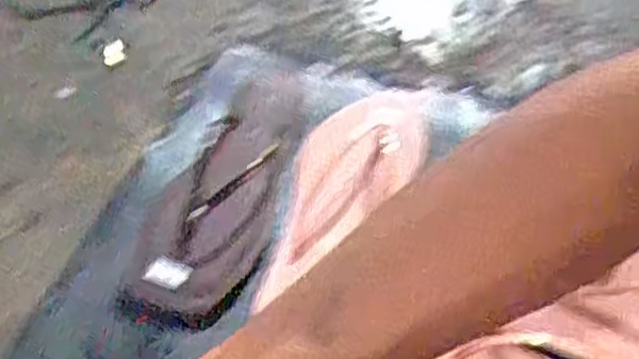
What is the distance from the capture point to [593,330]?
45.6 centimetres

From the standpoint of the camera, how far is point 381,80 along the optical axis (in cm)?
65.5

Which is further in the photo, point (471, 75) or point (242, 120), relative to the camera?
point (471, 75)

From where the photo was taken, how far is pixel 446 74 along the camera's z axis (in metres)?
0.687

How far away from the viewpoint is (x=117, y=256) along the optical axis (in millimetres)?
507

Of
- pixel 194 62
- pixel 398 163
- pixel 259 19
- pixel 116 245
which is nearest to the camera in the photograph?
pixel 116 245

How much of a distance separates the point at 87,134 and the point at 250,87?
135 millimetres

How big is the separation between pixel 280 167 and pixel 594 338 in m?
0.245

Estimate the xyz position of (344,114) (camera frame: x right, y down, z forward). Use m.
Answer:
(0.020, -0.052, 0.613)

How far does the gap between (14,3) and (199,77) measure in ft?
0.614

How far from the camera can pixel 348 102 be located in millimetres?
629

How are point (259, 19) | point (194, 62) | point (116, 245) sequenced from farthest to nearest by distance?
point (259, 19) → point (194, 62) → point (116, 245)

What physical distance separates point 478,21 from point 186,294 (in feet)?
1.343

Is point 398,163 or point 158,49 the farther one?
point 158,49

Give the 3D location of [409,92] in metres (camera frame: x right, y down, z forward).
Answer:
(0.077, -0.074, 0.648)

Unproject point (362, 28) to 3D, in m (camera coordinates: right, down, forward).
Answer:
(0.041, -0.142, 0.714)

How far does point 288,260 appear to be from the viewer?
0.521m

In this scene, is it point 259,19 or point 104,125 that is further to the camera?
point 259,19

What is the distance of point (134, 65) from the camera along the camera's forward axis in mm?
653

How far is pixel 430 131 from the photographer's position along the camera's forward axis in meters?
0.598

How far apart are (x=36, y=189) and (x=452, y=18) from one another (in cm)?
41.8

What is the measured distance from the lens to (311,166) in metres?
0.571

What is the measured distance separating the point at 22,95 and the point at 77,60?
6.3 cm
